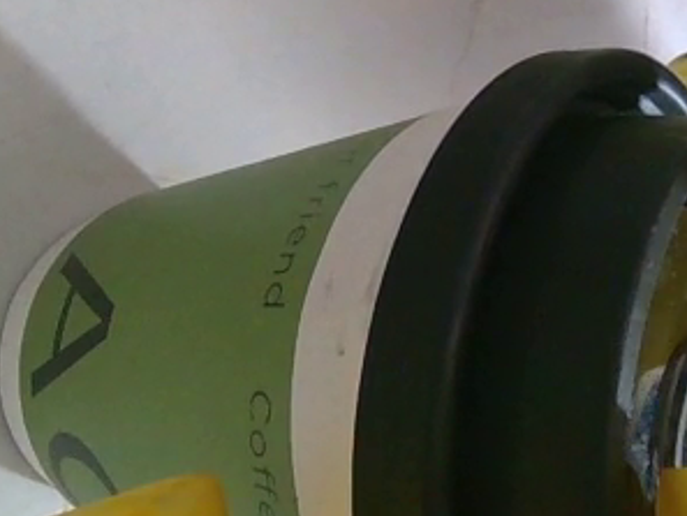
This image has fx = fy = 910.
Query: closest to cam between the spot at (405, 12) and the spot at (572, 470)?
Result: the spot at (572, 470)
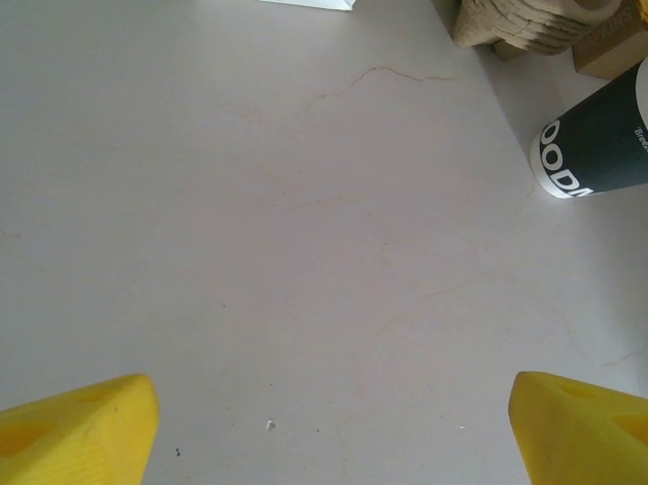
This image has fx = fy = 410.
Query: closest to cam between the spot at (127, 146) and the spot at (415, 330)?
Result: the spot at (127, 146)
